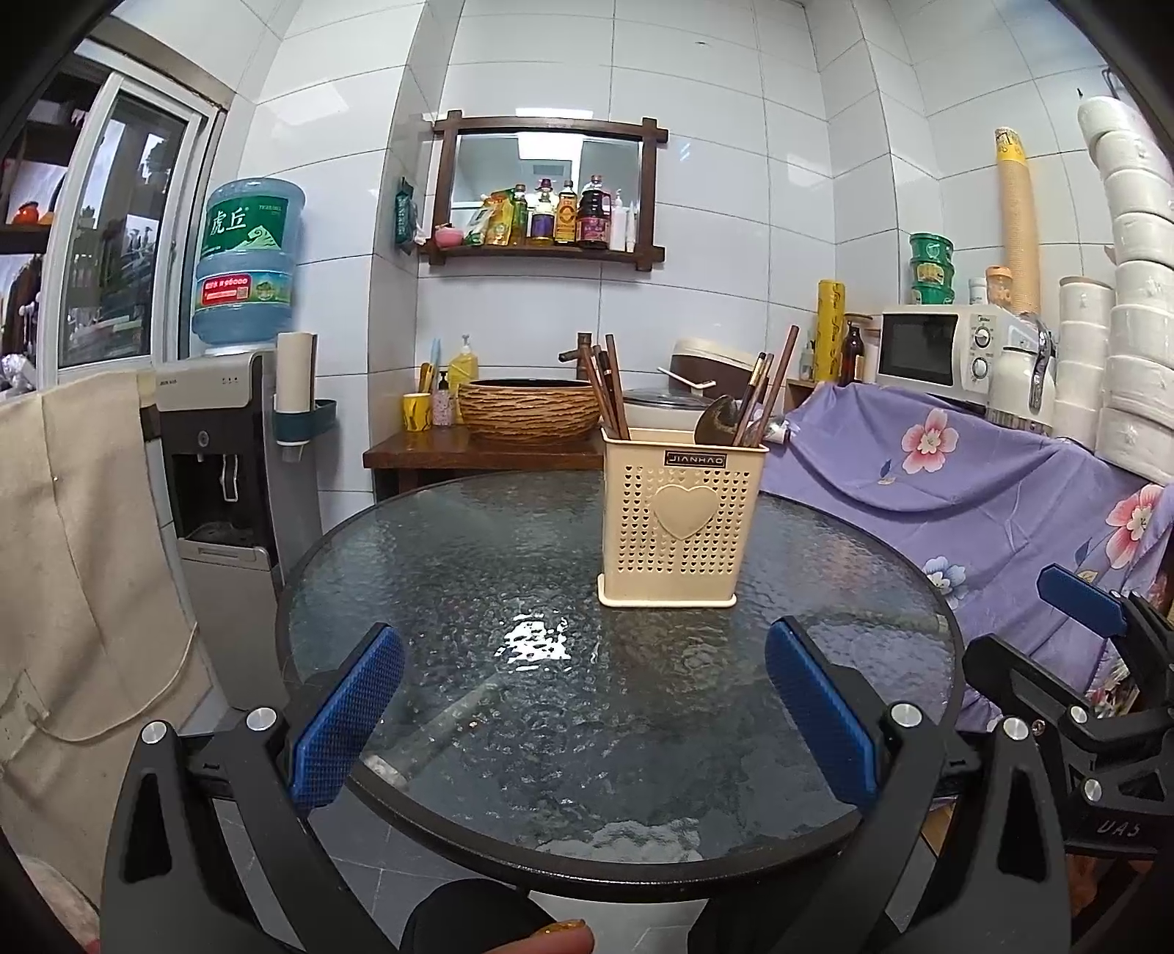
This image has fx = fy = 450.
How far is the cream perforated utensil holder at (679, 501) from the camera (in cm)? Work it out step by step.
Physical size ≈ 13.0 cm
Edges: (604, 516), (750, 522)
Size in the image = sqrt((750 - 604)^2 + (522 - 516)^2) = 146 px
Distance = focal length * physical size / size in the image = 450 * 13.0 / 146 = 40.1 cm
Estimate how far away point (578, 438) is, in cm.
113.4
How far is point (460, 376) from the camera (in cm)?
129.5
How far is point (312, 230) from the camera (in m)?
0.831
